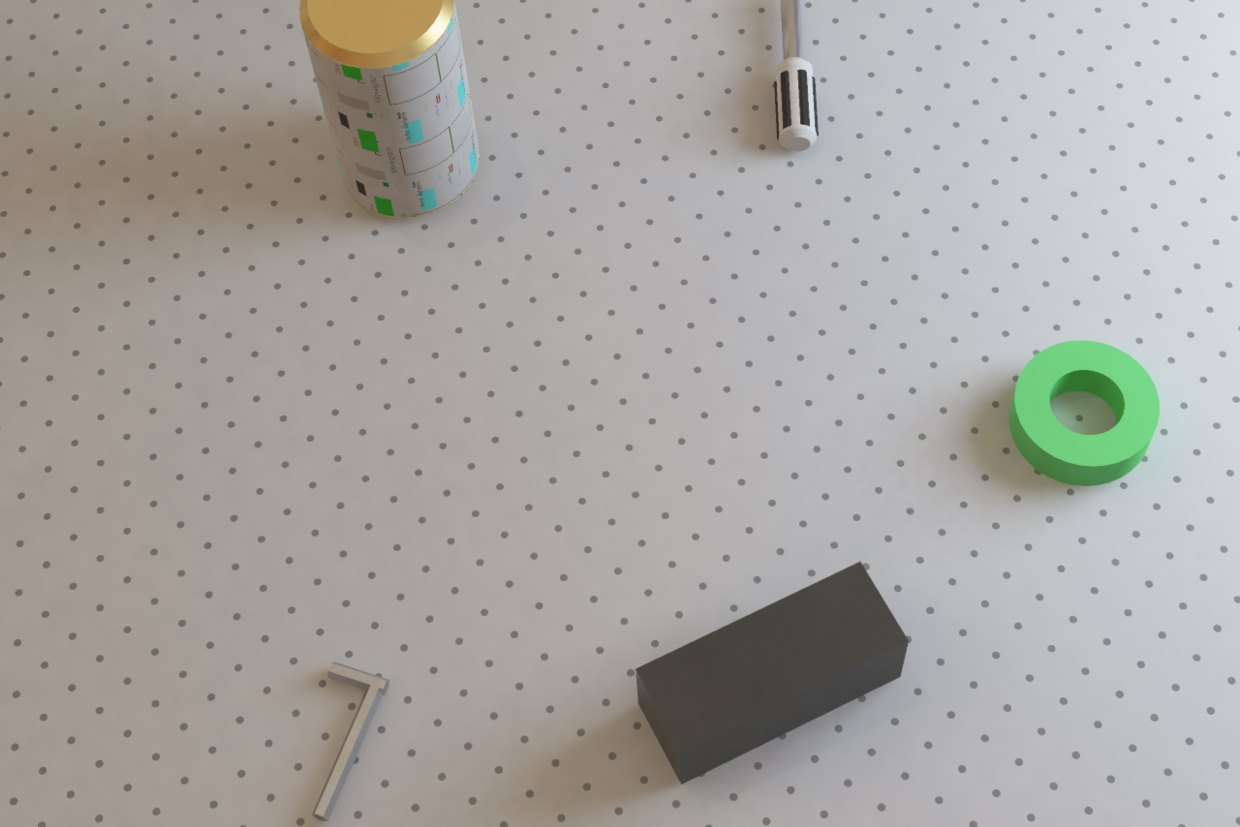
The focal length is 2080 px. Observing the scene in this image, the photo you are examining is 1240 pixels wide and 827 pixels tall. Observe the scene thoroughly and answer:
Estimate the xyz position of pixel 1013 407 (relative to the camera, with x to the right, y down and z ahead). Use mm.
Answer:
(170, -3, 899)

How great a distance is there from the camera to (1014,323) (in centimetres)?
93.7

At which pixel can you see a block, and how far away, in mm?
(771, 672), 820 mm

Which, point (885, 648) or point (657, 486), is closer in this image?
point (885, 648)

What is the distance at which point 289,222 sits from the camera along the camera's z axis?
0.976m

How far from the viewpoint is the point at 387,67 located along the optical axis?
0.871m

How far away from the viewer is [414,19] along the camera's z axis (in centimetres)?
87.6

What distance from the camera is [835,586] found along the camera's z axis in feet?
2.744

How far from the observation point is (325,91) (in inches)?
35.58

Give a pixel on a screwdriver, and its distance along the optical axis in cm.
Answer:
(794, 85), 98.1 cm

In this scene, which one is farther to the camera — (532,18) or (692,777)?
(532,18)

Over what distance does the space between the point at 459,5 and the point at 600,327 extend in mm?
200

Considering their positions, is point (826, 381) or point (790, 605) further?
point (826, 381)

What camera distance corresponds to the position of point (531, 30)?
1.025 meters

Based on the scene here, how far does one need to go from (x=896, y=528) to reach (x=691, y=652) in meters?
0.120

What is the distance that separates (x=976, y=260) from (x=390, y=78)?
279mm

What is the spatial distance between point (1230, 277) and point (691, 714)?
33.4 cm

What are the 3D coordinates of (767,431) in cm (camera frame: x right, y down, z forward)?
(6.5, 0.8, 91.5)

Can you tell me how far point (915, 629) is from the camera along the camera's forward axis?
86.8 centimetres
